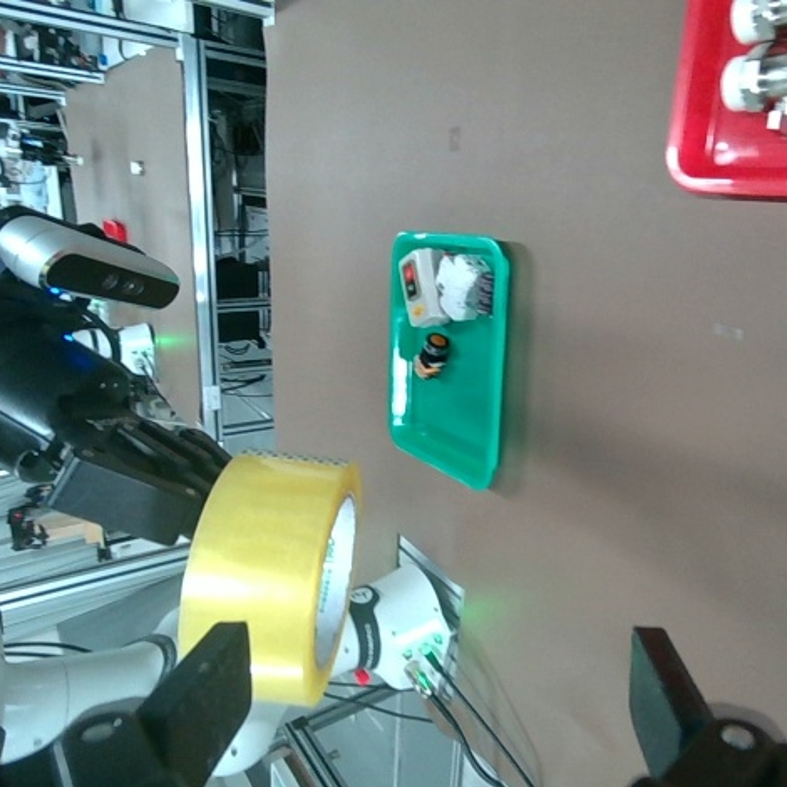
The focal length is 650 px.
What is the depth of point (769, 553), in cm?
58.5
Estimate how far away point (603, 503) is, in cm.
74.1
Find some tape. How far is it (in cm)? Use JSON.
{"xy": [272, 553], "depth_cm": 27.4}
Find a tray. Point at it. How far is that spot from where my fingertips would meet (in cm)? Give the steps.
Where the fingertips would meet: pixel (447, 640), depth ~ 16.4 cm
Tray: pixel (442, 417), depth ~ 96.1 cm
Ahead = object depth - fingertip depth = 96.1 - 16.4 = 79.7 cm
Right of the fingertips ~ -5.9 cm
Down from the fingertips ~ -4.0 cm
Distance = sqrt(ahead**2 + right**2 + down**2) = sqrt(79.7**2 + (-5.9)**2 + (-4.0)**2) = 80.0 cm
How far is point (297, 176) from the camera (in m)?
1.286
